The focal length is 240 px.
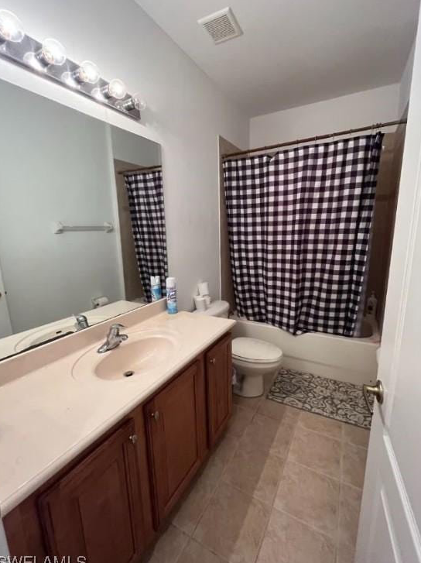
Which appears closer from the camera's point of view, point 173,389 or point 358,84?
point 173,389

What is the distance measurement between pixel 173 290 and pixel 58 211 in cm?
75

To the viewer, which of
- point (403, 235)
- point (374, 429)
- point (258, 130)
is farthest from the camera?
point (258, 130)

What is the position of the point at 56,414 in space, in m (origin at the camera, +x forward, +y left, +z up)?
(0.74, 0.46, -0.40)

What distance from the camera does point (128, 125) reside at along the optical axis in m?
1.34

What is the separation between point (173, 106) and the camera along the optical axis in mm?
1611

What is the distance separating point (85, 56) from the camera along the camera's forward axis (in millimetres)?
1114

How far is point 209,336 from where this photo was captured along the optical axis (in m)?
1.26

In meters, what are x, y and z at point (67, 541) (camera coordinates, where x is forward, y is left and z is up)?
(0.66, 0.38, -0.69)

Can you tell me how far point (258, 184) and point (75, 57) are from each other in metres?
1.47

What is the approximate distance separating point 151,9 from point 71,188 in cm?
112

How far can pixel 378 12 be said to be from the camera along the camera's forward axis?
1.37 meters

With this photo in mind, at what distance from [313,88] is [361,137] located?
0.74m

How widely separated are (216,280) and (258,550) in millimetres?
1710

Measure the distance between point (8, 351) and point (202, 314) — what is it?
98 centimetres

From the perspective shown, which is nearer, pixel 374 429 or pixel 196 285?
pixel 374 429

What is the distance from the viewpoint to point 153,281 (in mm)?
1569

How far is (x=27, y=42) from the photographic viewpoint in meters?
0.91

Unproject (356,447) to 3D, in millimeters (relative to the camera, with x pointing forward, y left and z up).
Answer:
(1511, -914, -1036)

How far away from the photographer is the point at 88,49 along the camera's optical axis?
3.67 ft

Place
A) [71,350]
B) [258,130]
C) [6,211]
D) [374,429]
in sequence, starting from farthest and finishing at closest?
[258,130] > [71,350] > [6,211] > [374,429]

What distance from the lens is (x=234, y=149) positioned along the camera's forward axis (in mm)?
2366

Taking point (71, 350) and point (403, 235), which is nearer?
point (403, 235)
